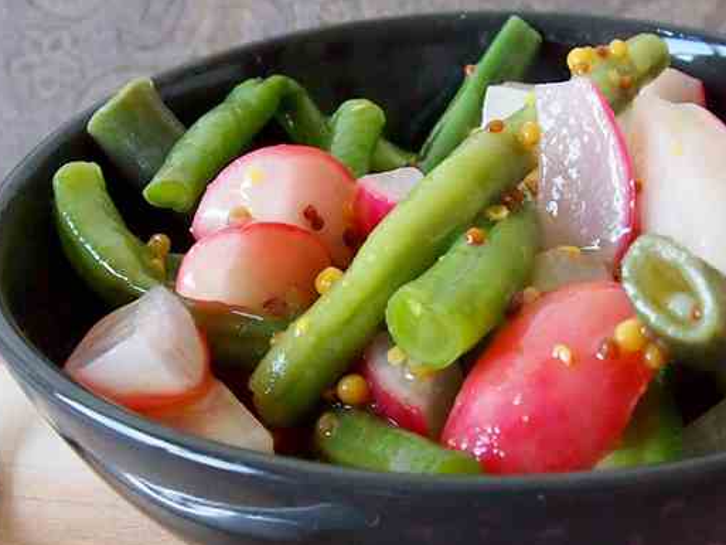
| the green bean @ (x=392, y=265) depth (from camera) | 25.4 cm |
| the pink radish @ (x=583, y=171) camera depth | 26.6 cm |
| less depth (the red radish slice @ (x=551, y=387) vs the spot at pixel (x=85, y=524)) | The red radish slice @ (x=551, y=387) |
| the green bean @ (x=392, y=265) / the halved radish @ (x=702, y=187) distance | 4.2 cm |
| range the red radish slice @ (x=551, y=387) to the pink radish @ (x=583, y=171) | 4.3 cm |
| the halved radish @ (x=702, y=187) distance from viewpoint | 25.7 cm |
